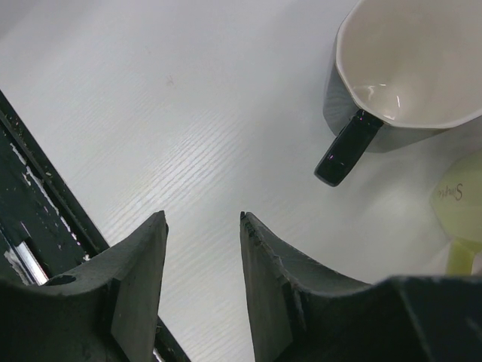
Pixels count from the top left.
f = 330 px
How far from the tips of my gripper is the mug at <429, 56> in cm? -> 18.3 cm
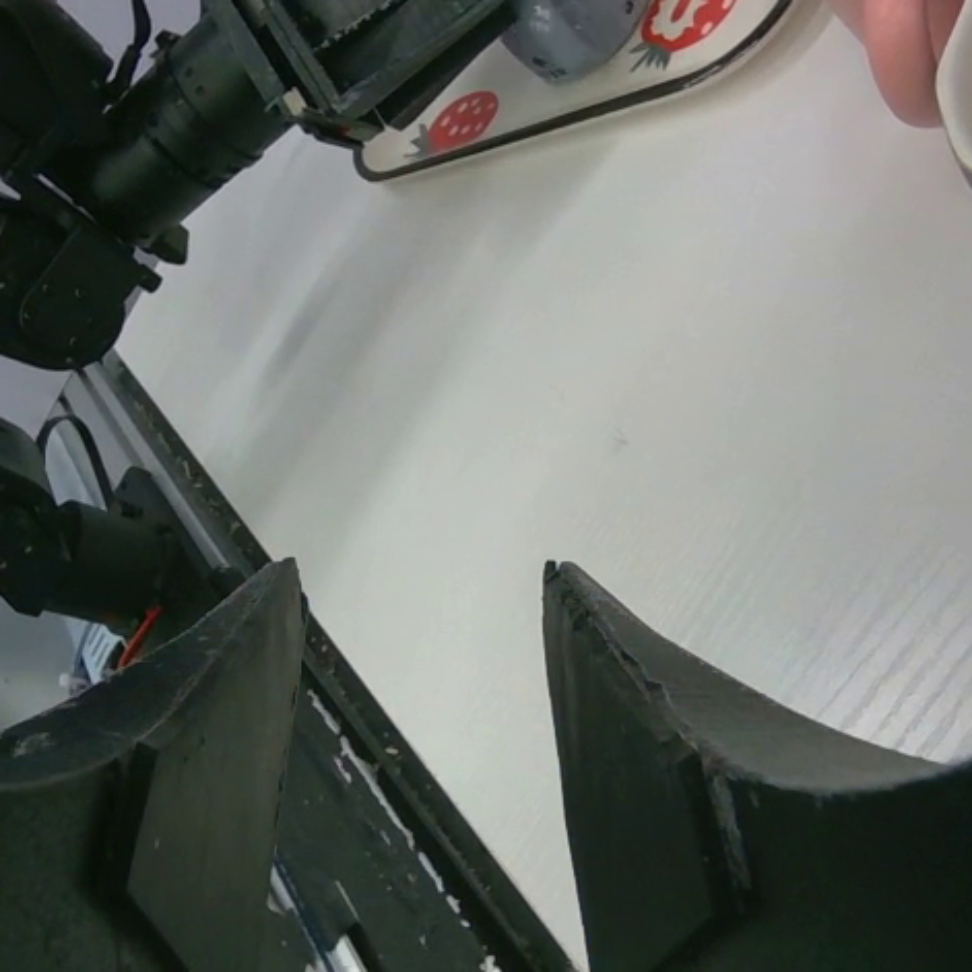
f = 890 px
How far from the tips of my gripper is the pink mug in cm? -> 16.7 cm
